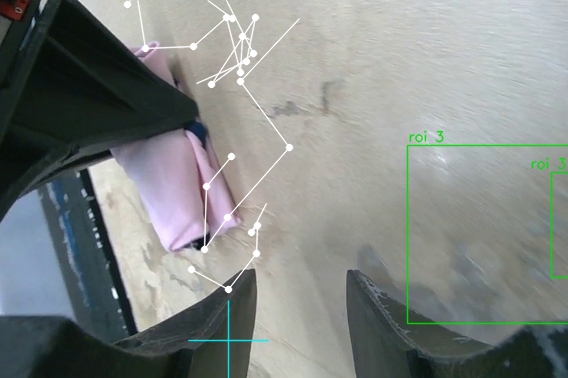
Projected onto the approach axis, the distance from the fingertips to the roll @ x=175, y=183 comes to 2 inches.
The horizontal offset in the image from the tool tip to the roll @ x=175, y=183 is 2 inches left.
